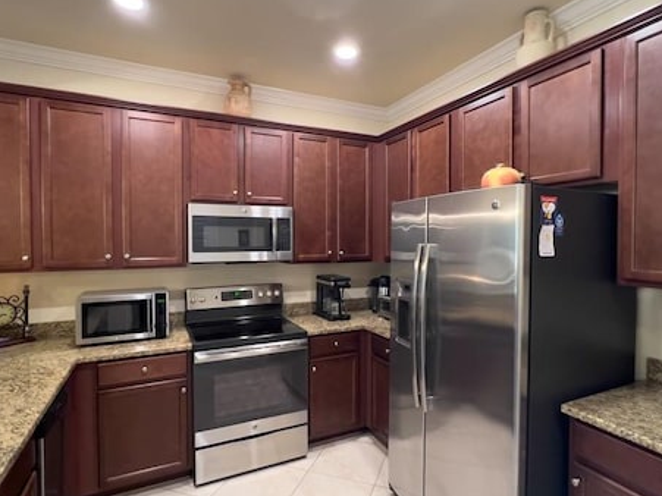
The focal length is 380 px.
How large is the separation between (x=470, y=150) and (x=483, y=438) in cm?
160

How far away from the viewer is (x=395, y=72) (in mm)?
2930

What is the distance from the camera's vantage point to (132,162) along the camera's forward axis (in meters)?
2.55

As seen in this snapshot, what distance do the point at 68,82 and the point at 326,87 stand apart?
1.86 m

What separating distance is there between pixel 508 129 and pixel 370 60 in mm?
1176

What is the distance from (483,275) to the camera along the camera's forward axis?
161 centimetres

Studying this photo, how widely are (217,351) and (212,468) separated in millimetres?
752

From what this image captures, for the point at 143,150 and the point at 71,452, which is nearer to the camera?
the point at 71,452

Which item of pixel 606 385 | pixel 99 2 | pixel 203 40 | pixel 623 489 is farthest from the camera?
pixel 203 40

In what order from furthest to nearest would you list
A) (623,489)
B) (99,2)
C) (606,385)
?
(99,2)
(606,385)
(623,489)

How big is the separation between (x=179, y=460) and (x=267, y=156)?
2149 mm

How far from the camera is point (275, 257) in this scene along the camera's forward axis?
2897 mm

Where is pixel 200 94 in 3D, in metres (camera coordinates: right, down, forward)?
(-1.02, -1.21, 3.06)

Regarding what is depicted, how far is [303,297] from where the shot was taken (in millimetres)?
3392

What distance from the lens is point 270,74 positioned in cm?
296

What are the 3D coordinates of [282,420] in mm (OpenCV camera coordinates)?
(-331, 1202, 2667)

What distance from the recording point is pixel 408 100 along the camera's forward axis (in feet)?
11.3

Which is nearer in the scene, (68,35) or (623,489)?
(623,489)

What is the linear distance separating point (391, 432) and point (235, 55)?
2.69 metres

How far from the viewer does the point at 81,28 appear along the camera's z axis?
235cm

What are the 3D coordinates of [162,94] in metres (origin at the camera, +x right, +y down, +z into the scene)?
(-1.28, -1.16, 2.95)

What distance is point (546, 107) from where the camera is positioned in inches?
73.8

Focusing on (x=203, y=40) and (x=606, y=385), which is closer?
(x=606, y=385)
